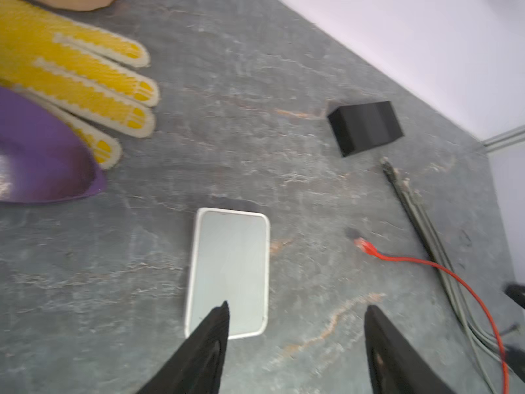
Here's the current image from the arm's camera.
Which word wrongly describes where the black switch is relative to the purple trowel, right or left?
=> left
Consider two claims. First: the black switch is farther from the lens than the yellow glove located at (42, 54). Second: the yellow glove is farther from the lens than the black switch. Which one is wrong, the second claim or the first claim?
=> the second claim
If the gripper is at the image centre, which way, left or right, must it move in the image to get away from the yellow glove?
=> right
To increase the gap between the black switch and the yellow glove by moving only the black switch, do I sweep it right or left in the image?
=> right
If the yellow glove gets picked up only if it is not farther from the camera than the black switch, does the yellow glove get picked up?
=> yes
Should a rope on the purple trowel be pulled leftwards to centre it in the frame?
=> no
